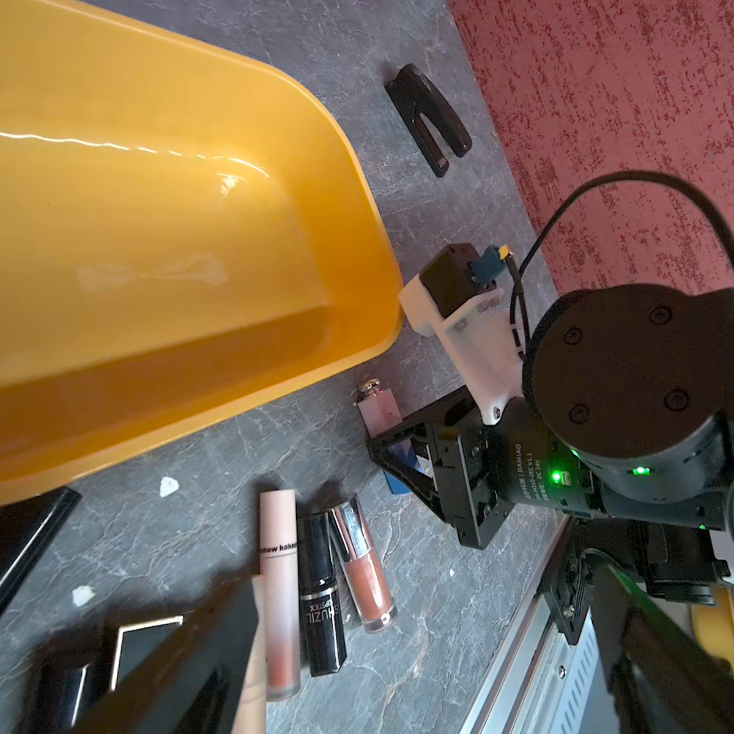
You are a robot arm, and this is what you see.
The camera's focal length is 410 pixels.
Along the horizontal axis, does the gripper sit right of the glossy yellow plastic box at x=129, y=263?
yes
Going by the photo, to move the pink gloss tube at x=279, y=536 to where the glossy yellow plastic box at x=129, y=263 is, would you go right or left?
left
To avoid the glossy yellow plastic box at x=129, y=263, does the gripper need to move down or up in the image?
down
